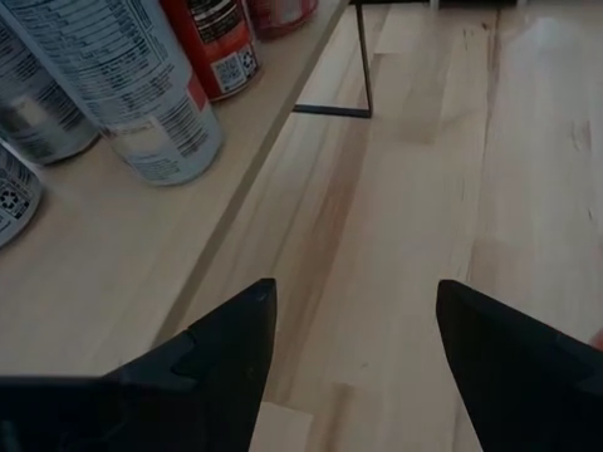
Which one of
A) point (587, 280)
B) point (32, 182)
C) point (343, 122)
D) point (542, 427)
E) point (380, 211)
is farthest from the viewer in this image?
point (343, 122)

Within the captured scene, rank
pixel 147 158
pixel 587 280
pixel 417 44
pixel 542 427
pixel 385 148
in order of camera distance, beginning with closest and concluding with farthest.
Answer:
pixel 542 427 < pixel 147 158 < pixel 587 280 < pixel 385 148 < pixel 417 44

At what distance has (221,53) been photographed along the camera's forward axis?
9.15 inches

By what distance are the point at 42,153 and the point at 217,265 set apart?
0.168 meters

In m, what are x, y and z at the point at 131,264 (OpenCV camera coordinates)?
(-0.084, 0.019, 0.204)

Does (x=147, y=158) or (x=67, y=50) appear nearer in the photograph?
(x=67, y=50)

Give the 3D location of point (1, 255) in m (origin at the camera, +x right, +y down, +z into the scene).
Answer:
(-0.162, 0.016, 0.227)

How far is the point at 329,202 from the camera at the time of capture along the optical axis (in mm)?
387

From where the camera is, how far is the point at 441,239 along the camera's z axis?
33.8 cm

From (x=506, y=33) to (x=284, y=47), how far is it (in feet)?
1.101

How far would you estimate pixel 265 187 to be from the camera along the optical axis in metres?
0.416

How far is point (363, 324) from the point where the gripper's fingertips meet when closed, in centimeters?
21.4

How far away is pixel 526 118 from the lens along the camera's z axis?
0.392m

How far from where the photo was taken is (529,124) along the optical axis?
0.387 m

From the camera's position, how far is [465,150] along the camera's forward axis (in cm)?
38.7

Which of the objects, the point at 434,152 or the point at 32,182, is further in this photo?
the point at 434,152

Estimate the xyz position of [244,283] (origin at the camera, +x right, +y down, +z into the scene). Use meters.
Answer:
(-0.049, 0.050, 0.357)

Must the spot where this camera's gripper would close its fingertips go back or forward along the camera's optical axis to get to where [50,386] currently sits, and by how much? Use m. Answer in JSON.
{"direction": "back", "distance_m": 0.073}

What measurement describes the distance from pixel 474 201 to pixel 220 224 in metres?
0.241

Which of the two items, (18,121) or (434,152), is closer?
(18,121)

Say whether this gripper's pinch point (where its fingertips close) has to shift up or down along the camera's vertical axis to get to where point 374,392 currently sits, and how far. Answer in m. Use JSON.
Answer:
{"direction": "down", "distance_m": 0.097}

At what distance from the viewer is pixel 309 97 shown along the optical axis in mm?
483

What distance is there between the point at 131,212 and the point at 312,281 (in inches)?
6.51

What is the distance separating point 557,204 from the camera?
1.090 ft

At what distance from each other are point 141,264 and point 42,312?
0.051 metres

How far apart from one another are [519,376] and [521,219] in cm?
30.5

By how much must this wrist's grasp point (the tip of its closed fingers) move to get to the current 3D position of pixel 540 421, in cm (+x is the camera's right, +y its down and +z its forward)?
(2.3, 1.1, -4.6)
